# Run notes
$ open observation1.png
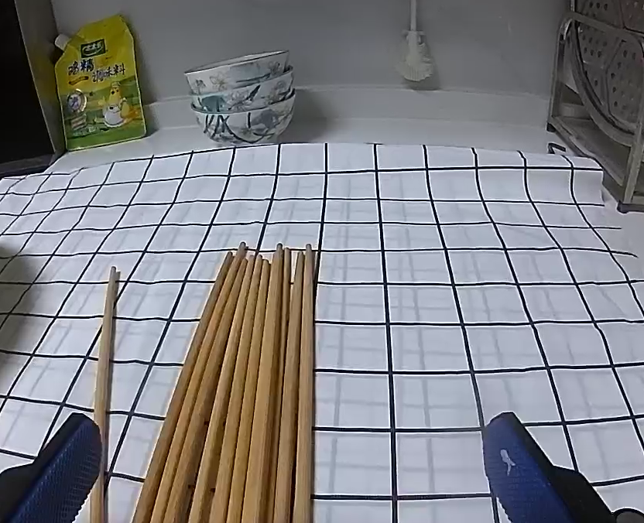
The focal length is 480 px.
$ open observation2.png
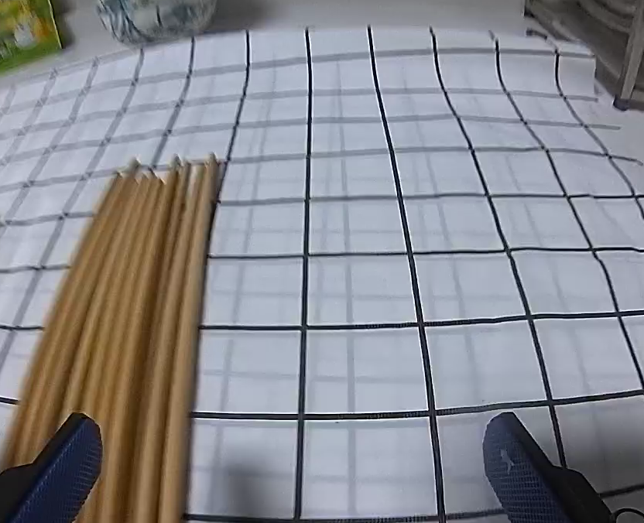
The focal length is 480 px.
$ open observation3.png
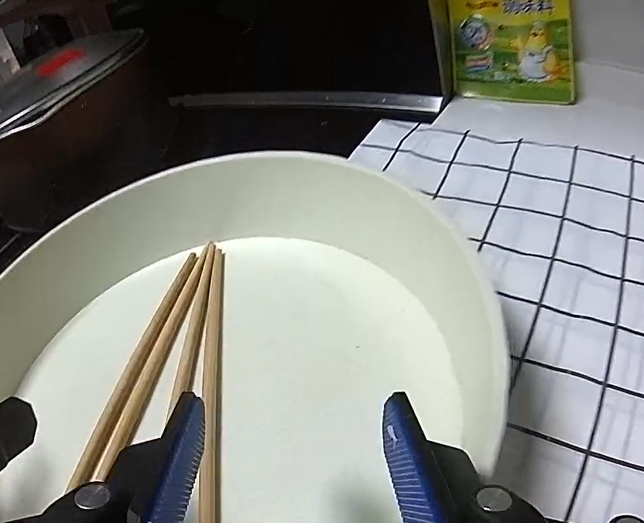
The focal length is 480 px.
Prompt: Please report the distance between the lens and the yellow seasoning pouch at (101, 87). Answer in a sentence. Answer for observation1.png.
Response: The yellow seasoning pouch at (101, 87) is at a depth of 56.0 cm.

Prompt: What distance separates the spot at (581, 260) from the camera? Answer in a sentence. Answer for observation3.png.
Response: The spot at (581, 260) sits 26.1 cm from the camera.

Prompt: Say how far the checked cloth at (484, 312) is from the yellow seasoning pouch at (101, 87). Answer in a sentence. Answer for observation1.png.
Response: A string stretched from the checked cloth at (484, 312) to the yellow seasoning pouch at (101, 87) would measure 54.8 cm.

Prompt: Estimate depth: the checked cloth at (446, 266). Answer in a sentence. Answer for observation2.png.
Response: Judging by eye, the checked cloth at (446, 266) is 20.5 cm from the camera.

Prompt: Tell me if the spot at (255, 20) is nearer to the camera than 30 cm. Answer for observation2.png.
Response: no

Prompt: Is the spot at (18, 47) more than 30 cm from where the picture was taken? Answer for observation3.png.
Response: yes

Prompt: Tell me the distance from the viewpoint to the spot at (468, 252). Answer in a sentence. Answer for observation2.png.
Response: The estimated depth of the spot at (468, 252) from the camera is 21.0 cm.

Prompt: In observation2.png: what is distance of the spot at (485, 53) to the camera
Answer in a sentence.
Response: The spot at (485, 53) lies at roughly 31.4 cm from the camera.

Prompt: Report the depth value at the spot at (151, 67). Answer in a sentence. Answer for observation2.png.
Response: Along the camera's viewing axis, the spot at (151, 67) is 34.7 cm out.

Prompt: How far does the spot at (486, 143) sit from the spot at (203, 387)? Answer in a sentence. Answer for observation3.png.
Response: The 3D distance between the spot at (203, 387) and the spot at (486, 143) comes to 28.1 cm.

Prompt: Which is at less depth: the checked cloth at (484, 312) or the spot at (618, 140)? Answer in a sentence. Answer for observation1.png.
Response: Depth-wise, of the checked cloth at (484, 312) and the spot at (618, 140), the nearer is the checked cloth at (484, 312).

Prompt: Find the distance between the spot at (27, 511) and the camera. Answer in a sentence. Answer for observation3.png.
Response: The distance from the camera to the spot at (27, 511) comes out to 18.3 cm.

